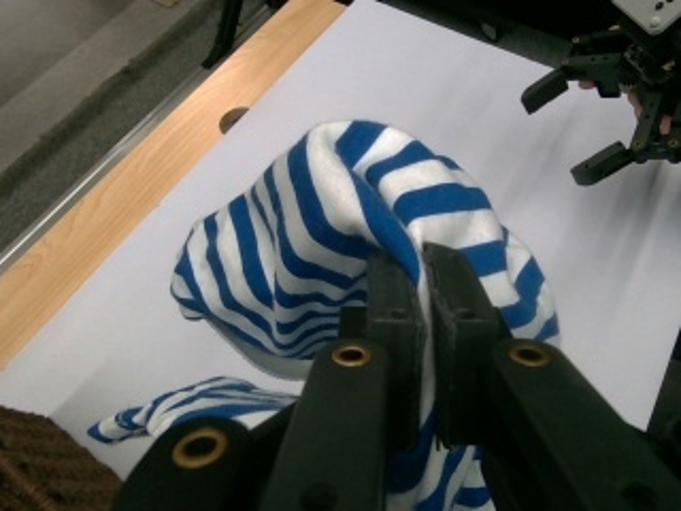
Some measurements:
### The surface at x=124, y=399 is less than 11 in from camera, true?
No.

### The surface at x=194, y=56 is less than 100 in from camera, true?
Yes.

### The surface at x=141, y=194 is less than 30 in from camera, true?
Yes.

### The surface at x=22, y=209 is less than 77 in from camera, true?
Yes.

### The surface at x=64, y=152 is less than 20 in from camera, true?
No.

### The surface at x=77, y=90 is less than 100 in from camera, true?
Yes.

